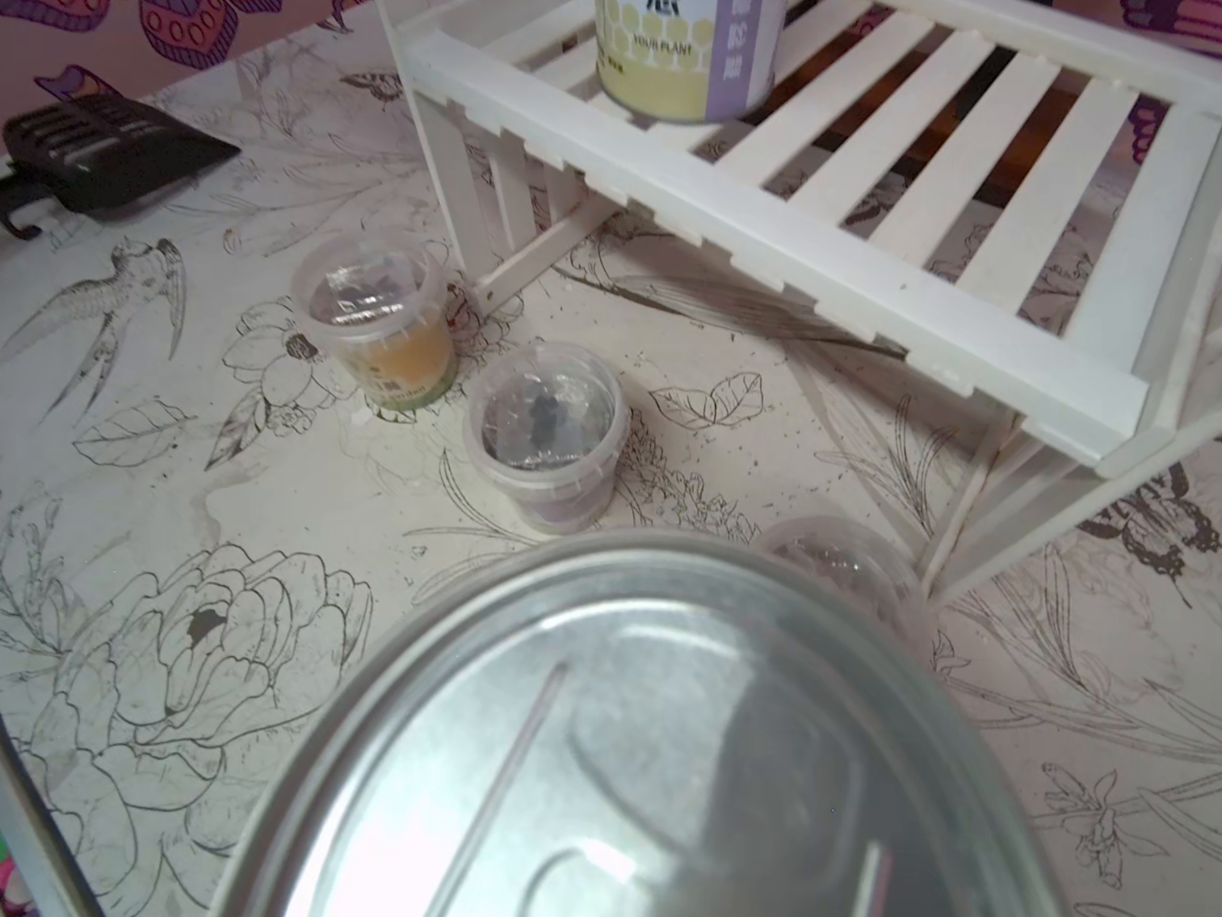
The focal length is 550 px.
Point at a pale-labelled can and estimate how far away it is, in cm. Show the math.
Position in the image: (686, 36)
Edges: (598, 52), (774, 52)
Size in the image = 774 − 598 = 176 px
True size ≈ 6.6 cm
Distance from the camera = focal length × true size / size in the image = 550 × 6.6 / 176 = 20.6 cm
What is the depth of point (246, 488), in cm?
28.2
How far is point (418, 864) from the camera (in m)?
0.071
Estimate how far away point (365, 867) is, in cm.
7.7
